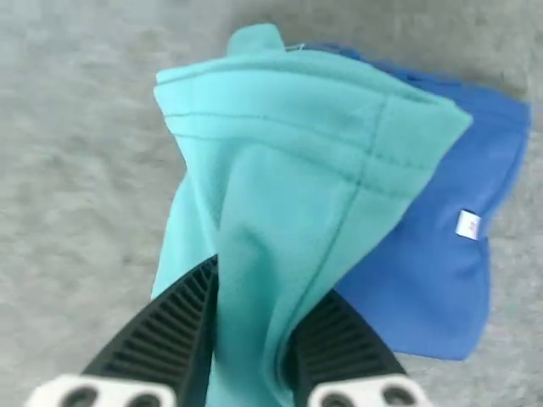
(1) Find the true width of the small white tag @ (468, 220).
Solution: 1.3 centimeters
